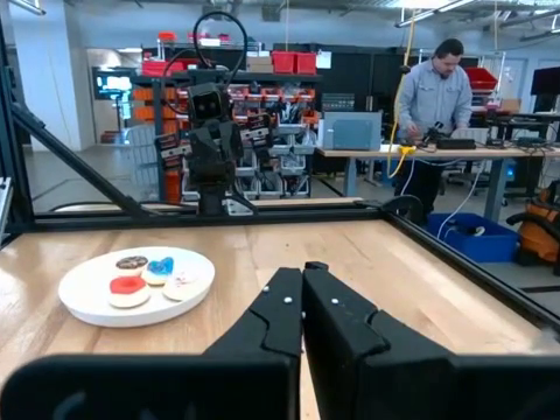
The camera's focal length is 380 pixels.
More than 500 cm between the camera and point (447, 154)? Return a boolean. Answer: false
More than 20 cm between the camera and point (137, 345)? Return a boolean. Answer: true
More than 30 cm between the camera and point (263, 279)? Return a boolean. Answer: true
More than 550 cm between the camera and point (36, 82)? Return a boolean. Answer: false
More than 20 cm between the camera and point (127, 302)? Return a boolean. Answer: true
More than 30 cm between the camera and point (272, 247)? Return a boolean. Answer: true
